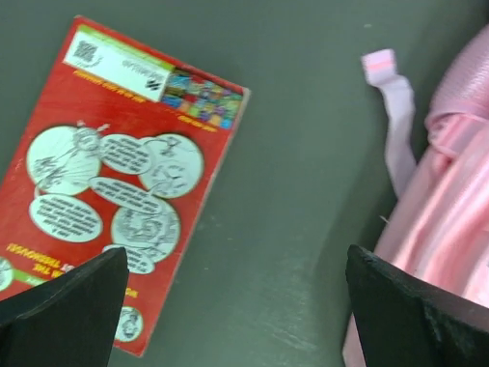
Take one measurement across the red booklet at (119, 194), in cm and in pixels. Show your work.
Actual size ~ 12.8 cm
Endpoints: (15, 151), (194, 225)
Size in the image = sqrt((194 - 15)**2 + (225 - 151)**2) = 194 px
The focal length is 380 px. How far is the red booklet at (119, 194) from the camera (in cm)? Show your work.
Depth = focal length * actual size / size in the image = 380 * 12.8 / 194 = 25.1 cm
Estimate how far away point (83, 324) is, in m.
0.107
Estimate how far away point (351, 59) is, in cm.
29.8
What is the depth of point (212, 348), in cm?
28.4
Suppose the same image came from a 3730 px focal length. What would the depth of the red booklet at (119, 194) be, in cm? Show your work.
Depth = focal length * actual size / size in the image = 3730 * 12.8 / 194 = 246.1 cm
